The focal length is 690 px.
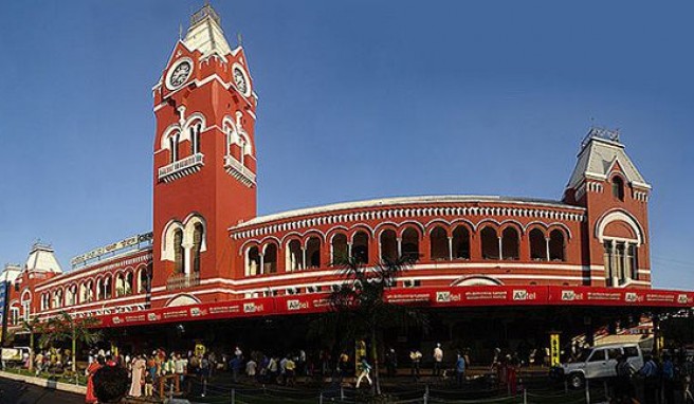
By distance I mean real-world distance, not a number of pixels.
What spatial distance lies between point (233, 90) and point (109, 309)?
19.1 metres

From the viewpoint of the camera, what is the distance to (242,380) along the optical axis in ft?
103

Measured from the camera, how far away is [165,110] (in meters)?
47.8

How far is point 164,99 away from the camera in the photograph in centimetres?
4762

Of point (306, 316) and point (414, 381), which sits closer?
point (414, 381)

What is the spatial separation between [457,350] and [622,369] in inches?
774

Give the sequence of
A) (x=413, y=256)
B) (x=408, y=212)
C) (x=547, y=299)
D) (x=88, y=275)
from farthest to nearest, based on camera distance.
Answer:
(x=88, y=275), (x=408, y=212), (x=547, y=299), (x=413, y=256)

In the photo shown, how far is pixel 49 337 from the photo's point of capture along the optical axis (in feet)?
131

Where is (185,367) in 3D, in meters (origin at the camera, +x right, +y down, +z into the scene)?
(-6.23, 6.40, 26.78)

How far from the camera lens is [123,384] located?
5531 millimetres

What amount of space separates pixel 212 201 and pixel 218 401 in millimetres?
22586

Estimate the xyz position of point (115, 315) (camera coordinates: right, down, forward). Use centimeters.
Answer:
(-1366, 672, 4097)

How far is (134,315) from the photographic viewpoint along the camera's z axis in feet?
130

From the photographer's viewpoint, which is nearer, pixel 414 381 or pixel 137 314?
pixel 414 381

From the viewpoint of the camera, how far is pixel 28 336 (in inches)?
2302

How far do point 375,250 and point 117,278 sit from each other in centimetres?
2359

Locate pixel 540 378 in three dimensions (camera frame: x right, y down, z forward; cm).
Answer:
(805, 735, 2891)

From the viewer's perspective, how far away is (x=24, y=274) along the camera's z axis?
7094 cm

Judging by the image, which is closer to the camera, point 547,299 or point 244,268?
point 547,299

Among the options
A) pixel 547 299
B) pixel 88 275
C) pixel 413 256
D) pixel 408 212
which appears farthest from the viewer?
pixel 88 275

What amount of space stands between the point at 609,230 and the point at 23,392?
30470 mm

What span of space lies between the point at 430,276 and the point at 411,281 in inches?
42.6

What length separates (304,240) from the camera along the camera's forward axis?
1583 inches
